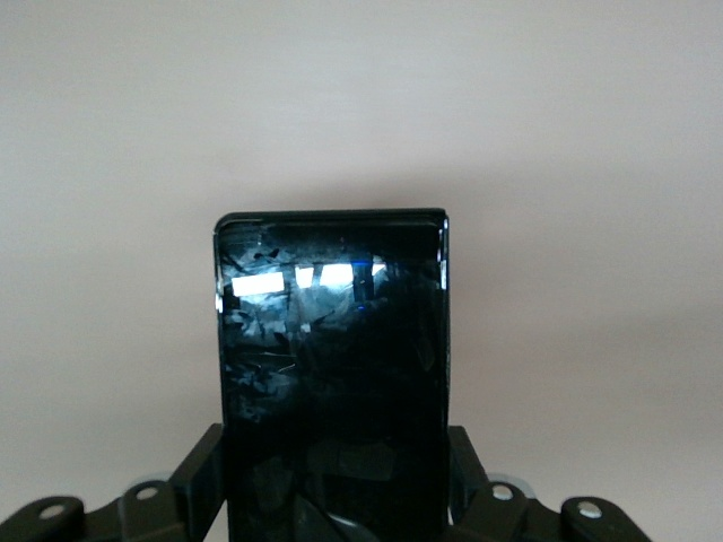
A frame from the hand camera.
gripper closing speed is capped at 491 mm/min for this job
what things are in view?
a shiny black phone-like slab, two black gripper jaws and a plain pale background.

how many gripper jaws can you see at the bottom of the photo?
two jaws

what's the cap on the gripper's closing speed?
491 mm/min

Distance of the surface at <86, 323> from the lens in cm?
30.7 cm

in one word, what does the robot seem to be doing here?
gripping

